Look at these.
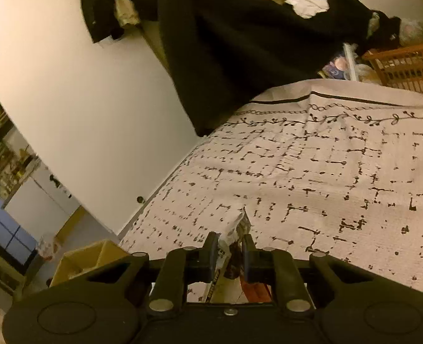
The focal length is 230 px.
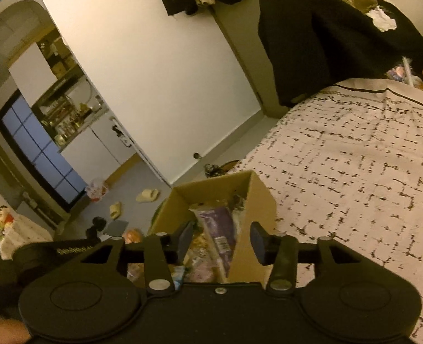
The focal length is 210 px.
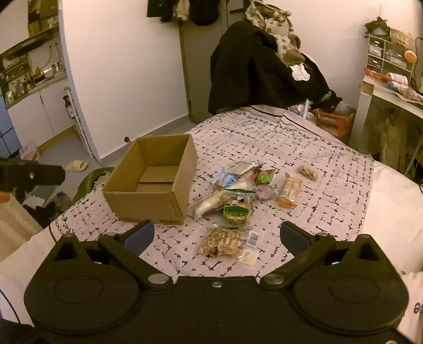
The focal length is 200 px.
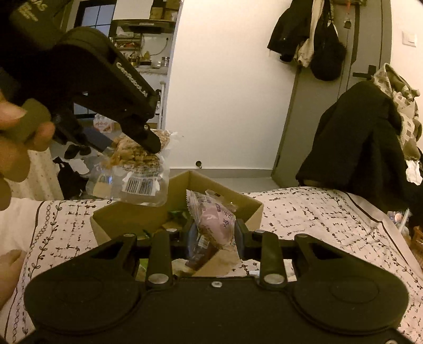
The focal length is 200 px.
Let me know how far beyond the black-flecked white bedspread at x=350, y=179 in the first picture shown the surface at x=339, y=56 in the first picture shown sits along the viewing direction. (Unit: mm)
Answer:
186
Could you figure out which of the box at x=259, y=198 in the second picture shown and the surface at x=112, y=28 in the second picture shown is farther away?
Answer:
surface at x=112, y=28 in the second picture shown
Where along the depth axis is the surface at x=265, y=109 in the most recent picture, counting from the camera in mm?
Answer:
1390
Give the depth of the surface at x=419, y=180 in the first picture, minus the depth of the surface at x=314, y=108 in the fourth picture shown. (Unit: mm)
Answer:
-1021
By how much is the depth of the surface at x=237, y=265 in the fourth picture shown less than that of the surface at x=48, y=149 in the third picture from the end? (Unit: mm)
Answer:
1894
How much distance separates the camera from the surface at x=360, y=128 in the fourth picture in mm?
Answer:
405
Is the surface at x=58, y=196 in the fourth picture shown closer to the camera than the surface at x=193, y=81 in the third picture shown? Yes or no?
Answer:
Yes
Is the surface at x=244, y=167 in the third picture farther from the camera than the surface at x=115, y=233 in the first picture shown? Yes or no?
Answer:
No
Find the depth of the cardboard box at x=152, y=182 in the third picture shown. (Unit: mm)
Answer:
484
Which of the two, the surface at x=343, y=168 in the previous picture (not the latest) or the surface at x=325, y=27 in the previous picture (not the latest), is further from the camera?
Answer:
surface at x=325, y=27 in the previous picture (not the latest)
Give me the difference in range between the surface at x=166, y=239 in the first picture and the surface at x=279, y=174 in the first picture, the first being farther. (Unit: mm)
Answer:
60
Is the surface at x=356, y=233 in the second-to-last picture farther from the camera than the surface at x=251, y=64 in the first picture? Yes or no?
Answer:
No
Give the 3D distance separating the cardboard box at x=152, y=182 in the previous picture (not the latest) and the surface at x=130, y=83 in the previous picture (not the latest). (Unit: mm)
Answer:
1145
